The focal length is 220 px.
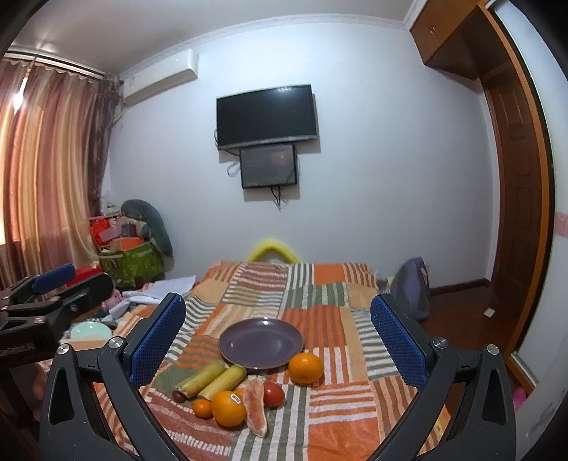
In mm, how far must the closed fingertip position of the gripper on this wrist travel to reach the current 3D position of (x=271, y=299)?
604

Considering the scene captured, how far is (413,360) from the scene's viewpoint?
0.065 meters

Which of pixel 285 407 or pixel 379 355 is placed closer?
pixel 285 407

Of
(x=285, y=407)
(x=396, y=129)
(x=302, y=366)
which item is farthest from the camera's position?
(x=396, y=129)

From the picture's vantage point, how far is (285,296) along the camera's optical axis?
28.22 inches

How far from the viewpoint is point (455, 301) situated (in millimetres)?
1345

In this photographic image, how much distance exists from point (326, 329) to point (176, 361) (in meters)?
0.373

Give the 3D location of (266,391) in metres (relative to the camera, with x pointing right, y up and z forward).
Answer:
(-0.017, -0.255, 0.293)

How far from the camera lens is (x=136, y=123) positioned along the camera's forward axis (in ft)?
5.256

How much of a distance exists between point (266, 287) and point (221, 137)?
46.65 inches

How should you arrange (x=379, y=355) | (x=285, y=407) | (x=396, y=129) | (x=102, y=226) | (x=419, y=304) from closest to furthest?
(x=285, y=407) < (x=379, y=355) < (x=419, y=304) < (x=396, y=129) < (x=102, y=226)

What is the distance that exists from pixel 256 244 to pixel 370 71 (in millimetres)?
1658

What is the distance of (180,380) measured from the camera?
34.1cm

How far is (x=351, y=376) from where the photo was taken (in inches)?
13.73

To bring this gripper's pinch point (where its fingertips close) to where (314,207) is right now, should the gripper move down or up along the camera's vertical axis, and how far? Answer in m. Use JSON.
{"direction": "up", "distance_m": 0.234}

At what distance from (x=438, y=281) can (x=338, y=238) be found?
1.023m

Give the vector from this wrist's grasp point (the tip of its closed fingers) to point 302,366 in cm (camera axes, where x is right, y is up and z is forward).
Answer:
(4.4, -20.1, 21.4)

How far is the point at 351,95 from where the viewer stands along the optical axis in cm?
131.8

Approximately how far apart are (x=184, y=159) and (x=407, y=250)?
1.906 m

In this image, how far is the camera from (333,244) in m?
1.562

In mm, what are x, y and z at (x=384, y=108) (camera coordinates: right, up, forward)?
(801, 946, 1295)

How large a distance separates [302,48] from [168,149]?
1.402m

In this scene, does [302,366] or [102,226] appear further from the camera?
[102,226]

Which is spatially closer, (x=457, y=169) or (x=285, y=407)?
(x=285, y=407)

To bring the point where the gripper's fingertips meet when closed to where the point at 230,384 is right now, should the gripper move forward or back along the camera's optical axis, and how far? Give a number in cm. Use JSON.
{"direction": "forward", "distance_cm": 19.9}

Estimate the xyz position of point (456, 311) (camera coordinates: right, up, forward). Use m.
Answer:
(1.416, -0.603, 1.225)

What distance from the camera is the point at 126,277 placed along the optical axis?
1.366m
